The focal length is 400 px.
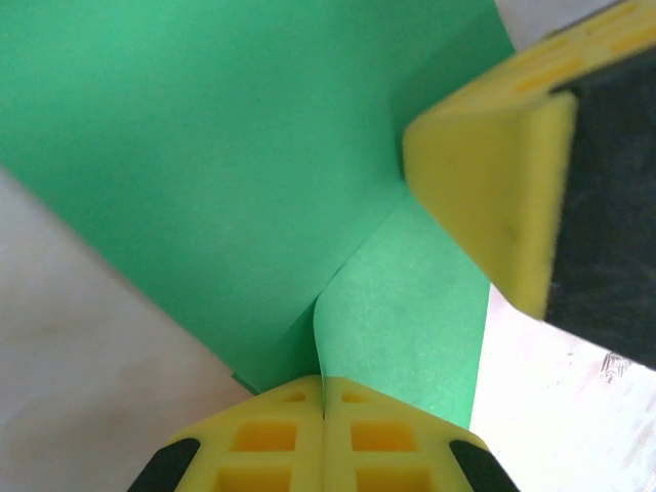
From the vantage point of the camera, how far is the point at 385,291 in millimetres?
93

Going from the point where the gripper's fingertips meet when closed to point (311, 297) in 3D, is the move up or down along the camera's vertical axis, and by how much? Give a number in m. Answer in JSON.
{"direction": "up", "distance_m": 0.024}

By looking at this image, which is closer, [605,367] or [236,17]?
[236,17]

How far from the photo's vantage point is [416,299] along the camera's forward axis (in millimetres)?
98

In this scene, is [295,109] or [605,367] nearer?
[295,109]

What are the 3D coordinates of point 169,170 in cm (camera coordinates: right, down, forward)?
(-2.6, -1.3, 6.8)

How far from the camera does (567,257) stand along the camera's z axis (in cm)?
5.1

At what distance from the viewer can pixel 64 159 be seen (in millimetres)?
61

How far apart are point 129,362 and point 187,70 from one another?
0.052m

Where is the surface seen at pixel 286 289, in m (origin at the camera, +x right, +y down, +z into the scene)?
(-0.007, 0.008, 0.081)

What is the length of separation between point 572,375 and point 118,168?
0.506 ft

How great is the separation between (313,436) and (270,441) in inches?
0.47

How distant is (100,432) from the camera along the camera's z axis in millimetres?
73

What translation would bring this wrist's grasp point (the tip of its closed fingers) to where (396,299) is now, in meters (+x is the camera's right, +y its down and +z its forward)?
(0.017, -0.022, 0.001)

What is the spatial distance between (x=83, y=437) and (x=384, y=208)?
73 mm

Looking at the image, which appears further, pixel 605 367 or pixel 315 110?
pixel 605 367

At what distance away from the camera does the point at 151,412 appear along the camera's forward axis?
3.00 inches

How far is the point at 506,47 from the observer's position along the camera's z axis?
0.093 m

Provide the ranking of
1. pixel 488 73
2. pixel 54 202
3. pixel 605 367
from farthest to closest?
pixel 605 367
pixel 488 73
pixel 54 202

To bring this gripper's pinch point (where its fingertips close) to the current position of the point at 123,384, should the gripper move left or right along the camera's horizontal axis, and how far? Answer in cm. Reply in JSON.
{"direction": "left", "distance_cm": 3.7}

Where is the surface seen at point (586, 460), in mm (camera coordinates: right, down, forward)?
(107, 85, 161)

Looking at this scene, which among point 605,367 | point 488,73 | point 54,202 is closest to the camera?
point 54,202

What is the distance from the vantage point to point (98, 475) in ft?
0.244

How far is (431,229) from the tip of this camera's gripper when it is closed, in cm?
4.6

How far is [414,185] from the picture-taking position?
3.34 inches

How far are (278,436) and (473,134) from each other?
0.061 m
